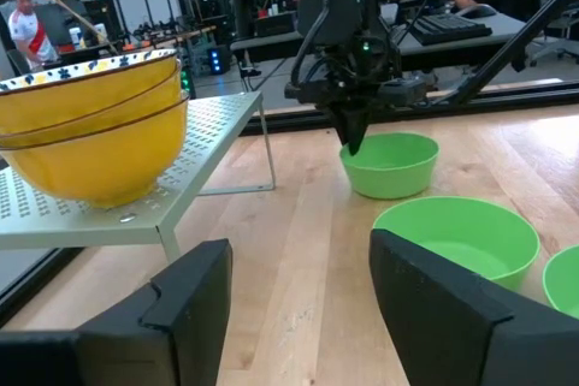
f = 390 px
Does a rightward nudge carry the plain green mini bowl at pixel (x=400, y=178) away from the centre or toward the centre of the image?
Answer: Away from the centre
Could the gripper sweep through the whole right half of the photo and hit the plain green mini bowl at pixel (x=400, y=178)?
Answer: Yes
